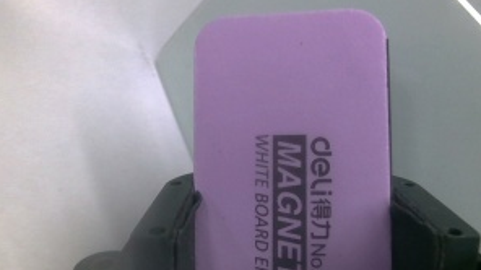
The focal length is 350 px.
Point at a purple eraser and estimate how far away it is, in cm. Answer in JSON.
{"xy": [293, 171], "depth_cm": 8.2}
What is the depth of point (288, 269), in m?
0.08
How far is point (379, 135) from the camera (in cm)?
8.1
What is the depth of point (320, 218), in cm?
8.1
